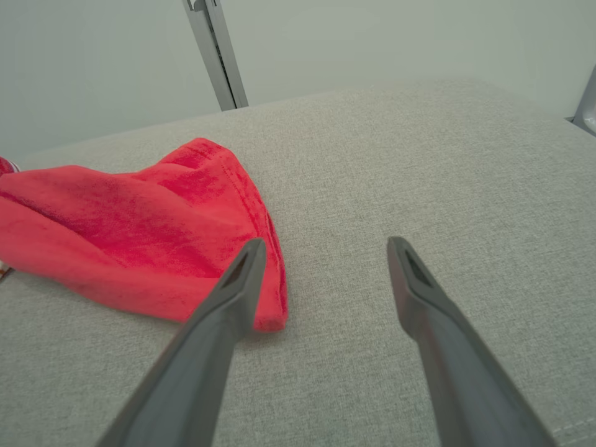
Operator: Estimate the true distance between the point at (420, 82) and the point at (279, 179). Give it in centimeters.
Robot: 30.5cm
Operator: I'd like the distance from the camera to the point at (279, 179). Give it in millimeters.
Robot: 295mm
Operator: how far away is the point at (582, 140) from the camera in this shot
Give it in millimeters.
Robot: 292mm
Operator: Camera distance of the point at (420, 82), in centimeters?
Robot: 44.7cm
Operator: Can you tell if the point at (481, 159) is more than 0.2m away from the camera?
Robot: Yes
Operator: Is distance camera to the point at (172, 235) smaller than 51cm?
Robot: Yes
